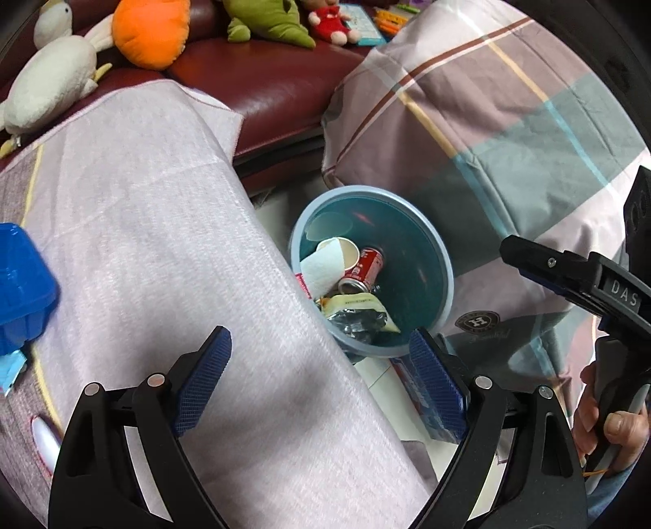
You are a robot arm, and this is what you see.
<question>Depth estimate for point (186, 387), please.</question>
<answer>0.067 meters</answer>
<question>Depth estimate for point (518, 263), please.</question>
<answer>0.116 meters</answer>
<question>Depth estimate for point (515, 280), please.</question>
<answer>0.266 meters</answer>
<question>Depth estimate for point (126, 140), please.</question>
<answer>0.204 meters</answer>
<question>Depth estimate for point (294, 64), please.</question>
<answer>0.474 meters</answer>
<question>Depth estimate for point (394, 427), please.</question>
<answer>0.621 meters</answer>
